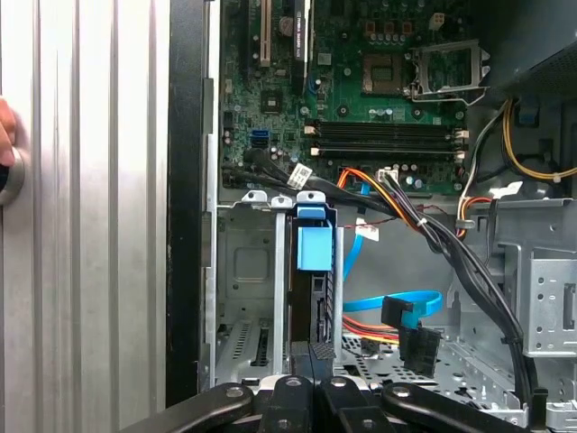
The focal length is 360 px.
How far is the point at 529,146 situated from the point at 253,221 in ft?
0.979

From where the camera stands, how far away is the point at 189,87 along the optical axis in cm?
19.7

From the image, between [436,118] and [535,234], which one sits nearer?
[535,234]

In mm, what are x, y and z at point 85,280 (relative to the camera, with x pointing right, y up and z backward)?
(-212, -63, -373)

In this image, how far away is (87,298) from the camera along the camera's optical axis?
0.374 meters

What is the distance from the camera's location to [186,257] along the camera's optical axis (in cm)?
19.9

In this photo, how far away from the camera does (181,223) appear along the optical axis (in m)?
0.198

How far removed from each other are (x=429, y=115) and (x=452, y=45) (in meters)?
0.068

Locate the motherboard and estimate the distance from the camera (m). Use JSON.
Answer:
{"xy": [361, 89], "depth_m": 0.355}

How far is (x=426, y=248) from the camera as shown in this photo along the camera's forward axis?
0.380 m

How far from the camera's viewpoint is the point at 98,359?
0.374 meters

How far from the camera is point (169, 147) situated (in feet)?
0.648

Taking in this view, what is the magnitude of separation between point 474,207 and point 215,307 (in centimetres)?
25.8

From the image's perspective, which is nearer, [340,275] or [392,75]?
[340,275]

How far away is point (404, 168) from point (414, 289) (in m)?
0.130

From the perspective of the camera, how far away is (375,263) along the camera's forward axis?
0.378m

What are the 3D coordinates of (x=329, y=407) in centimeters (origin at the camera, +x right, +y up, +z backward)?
(1.3, -5.4, -10.4)
